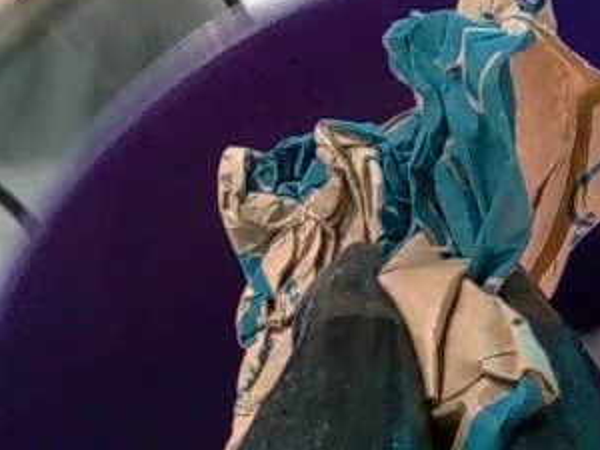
From the look of it, the crumpled wrapper at (459, 193) is 8.1 centimetres from the camera.
Looking through the camera, the surface at (349, 425) is about 6.1 centimetres away.
The crumpled wrapper at (459, 193) and the surface at (349, 425) are 3.0 centimetres apart.
The z-distance from the camera to the surface at (241, 123) is 26.6 centimetres.
Straight-line distance, the surface at (1, 209) to the surface at (127, 175): 91.4 centimetres.
Looking at the surface at (1, 209) and the surface at (573, 415), the camera sits closer to the surface at (573, 415).
Taking depth into account, the surface at (573, 415) and the surface at (241, 123) are 21.5 centimetres apart.
Relative to the camera, the surface at (127, 175) sits at a depth of 25.9 centimetres.
